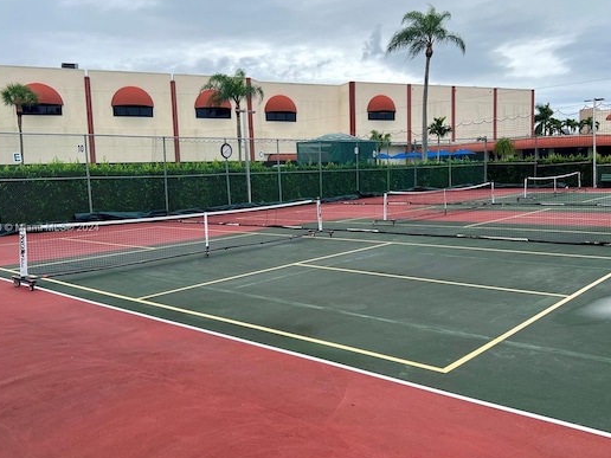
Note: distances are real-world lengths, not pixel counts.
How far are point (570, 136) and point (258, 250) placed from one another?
5016cm

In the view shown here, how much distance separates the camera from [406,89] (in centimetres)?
6071

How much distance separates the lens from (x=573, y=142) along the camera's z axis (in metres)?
55.5

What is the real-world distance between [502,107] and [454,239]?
56538 mm

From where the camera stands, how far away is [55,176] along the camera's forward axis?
22.4 m

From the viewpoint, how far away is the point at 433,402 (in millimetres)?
5063

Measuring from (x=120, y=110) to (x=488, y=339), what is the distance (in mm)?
45475

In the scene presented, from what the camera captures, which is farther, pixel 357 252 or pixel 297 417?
pixel 357 252

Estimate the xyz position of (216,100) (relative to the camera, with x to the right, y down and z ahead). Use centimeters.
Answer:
(-672, -973, 4303)

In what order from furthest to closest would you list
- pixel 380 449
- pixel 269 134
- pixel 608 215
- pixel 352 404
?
pixel 269 134, pixel 608 215, pixel 352 404, pixel 380 449

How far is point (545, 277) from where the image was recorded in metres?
10.1

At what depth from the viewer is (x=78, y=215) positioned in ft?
73.9

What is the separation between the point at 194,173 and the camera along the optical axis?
2722cm

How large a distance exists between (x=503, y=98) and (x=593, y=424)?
222 feet

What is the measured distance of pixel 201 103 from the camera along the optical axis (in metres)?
50.2

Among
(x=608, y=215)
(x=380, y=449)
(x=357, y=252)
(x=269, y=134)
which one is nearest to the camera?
(x=380, y=449)

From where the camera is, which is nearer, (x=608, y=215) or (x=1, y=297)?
(x=1, y=297)

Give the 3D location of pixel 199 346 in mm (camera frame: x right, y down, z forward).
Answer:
(-1281, 1421, 6930)

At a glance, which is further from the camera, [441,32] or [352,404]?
[441,32]

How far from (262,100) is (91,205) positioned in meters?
28.4

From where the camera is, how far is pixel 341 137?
1661 inches

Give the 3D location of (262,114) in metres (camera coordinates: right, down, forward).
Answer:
(-4.03, -10.77, 53.37)

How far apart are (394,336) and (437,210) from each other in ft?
62.9
